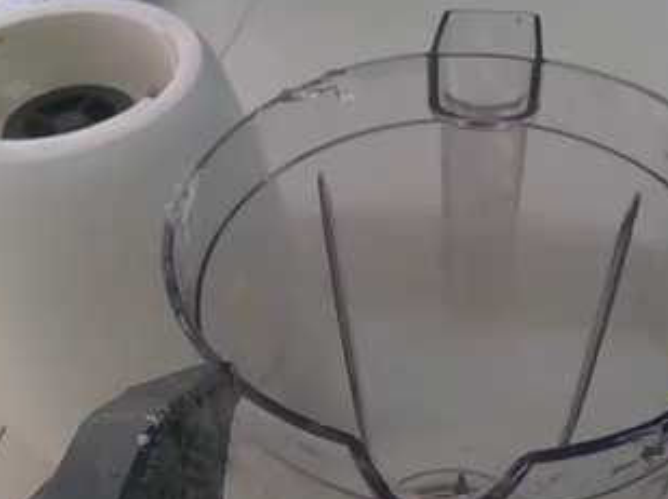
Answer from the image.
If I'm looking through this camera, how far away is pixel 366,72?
~22.4 cm
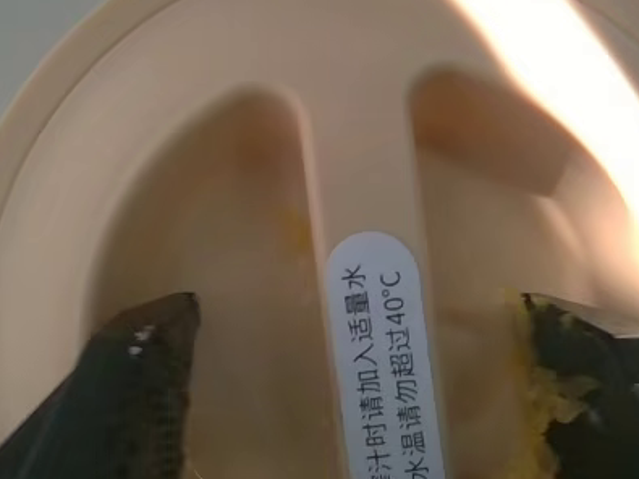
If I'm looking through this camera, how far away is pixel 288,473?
~10.4 cm
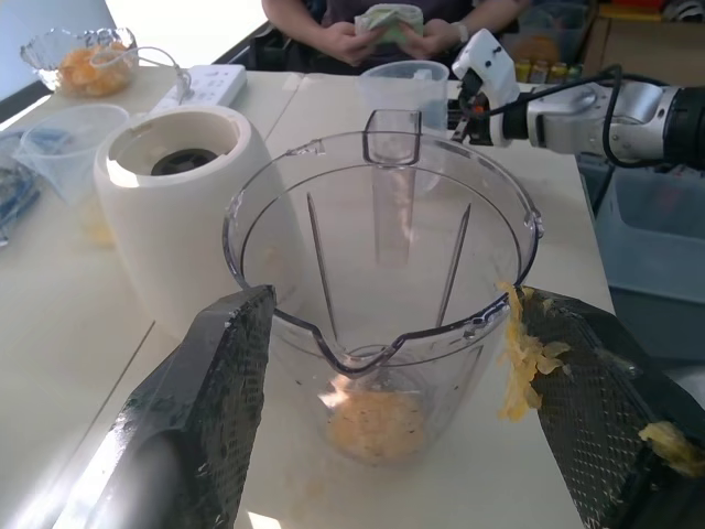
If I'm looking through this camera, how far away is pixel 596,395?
~6.8 cm
